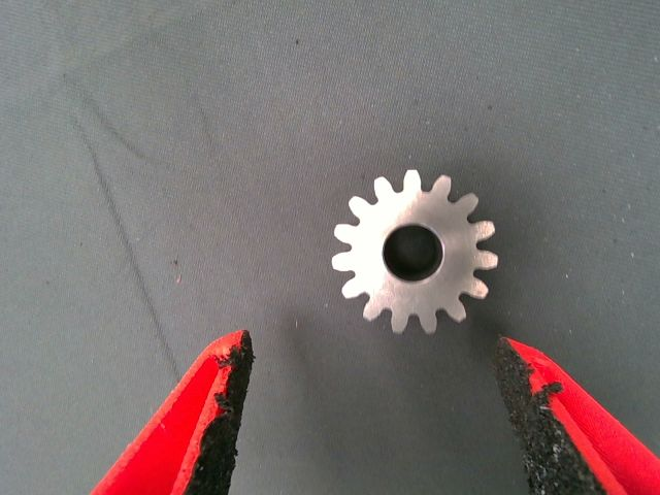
- distance the point at (203,220) and the mat at (155,155)
- Best guess: 2.7 cm.
- distance the point at (253,329) and the point at (604,144)
- Best guess: 11.9 cm.
- distance the point at (50,264) and the point at (384,59)
- Best guess: 13.4 cm.
- distance the point at (182,444) and the point at (294,151)
- Best guess: 8.8 cm.
- Seen from the camera, which is farther off, the point at (294,151) or the point at (182,444)?
- The point at (294,151) is further away.
- Depth reading at the point at (253,329)?
- The camera is 13.1 cm from the point at (253,329).
- Is the mat at (155,155) less than 7 cm from the camera? Return a boolean.
- False
- The point at (50,264) — depth?
- 14.1 cm, roughly.
